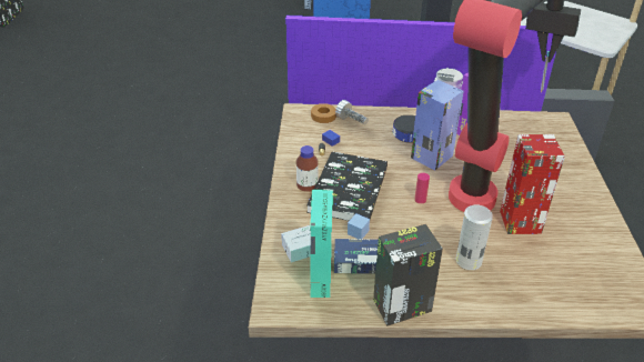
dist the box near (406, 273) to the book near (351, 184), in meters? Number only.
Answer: 0.38
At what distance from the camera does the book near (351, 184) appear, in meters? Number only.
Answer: 1.39
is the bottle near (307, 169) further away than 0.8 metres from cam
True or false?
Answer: true
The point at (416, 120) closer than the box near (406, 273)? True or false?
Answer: false
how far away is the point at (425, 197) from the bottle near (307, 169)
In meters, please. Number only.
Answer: 0.27
